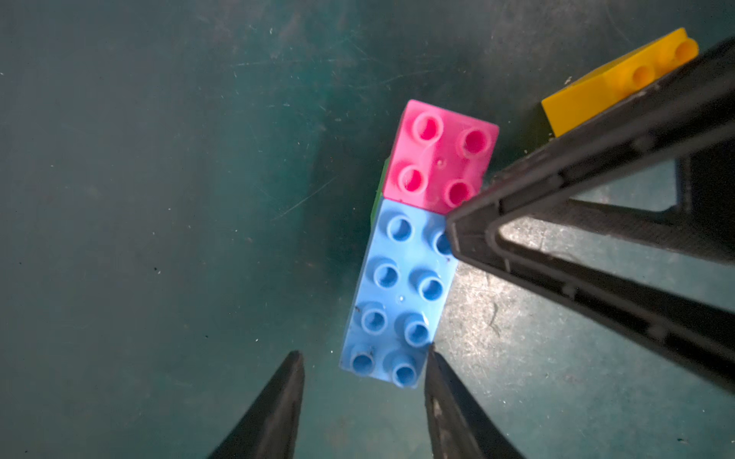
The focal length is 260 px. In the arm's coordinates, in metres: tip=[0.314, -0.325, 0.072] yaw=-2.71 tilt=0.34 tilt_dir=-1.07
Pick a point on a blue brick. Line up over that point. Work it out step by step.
Blue brick: pixel (409, 263)
Spot straight below the gripper: (364, 360)
Offset right in the picture ≈ 0.018 m
Offset up in the picture ≈ 0.036 m
Picture right, in the arm's axes = (cos(yaw), sin(yaw)) = (cos(-2.71), sin(-2.71)) = (-0.908, -0.418)
Picture up, in the arm's axes = (-sin(yaw), cos(yaw)) = (0.418, -0.908)
Move = offset right × picture right + offset up × picture up = 0.018 × (-0.908, -0.418) + 0.036 × (0.418, -0.908) = (-0.001, -0.040) m
Target = tip + move = (0.314, -0.325) + (-0.001, -0.040) = (0.313, -0.365) m
Distance to move = √((-0.001)² + (-0.040)²) = 0.040 m
Lined up already (within 0.02 m)? 0.040 ≥ 0.02, so no
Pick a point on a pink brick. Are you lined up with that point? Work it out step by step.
Pink brick: pixel (445, 142)
Spot straight below the gripper: (364, 360)
Offset right in the picture ≈ 0.030 m
Offset up in the picture ≈ 0.077 m
Picture right, in the arm's axes = (cos(yaw), sin(yaw)) = (cos(-2.71), sin(-2.71)) = (-0.908, -0.418)
Picture up, in the arm's axes = (-sin(yaw), cos(yaw)) = (0.418, -0.908)
Move = offset right × picture right + offset up × picture up = 0.030 × (-0.908, -0.418) + 0.077 × (0.418, -0.908) = (0.005, -0.082) m
Target = tip + move = (0.314, -0.325) + (0.005, -0.082) = (0.319, -0.407) m
Distance to move = √(0.005² + (-0.082)²) = 0.082 m
Lined up (within 0.02 m)? 0.082 ≥ 0.02, so no
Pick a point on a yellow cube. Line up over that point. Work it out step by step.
Yellow cube: pixel (634, 70)
Spot straight below the gripper: (364, 360)
Offset right in the picture ≈ 0.104 m
Offset up in the picture ≈ 0.103 m
Picture right, in the arm's axes = (cos(yaw), sin(yaw)) = (cos(-2.71), sin(-2.71)) = (-0.908, -0.418)
Picture up, in the arm's axes = (-sin(yaw), cos(yaw)) = (0.418, -0.908)
Move = offset right × picture right + offset up × picture up = 0.104 × (-0.908, -0.418) + 0.103 × (0.418, -0.908) = (-0.051, -0.137) m
Target = tip + move = (0.314, -0.325) + (-0.051, -0.137) = (0.263, -0.462) m
Distance to move = √((-0.051)² + (-0.137)²) = 0.146 m
Lined up already (within 0.02 m)? 0.146 ≥ 0.02, so no
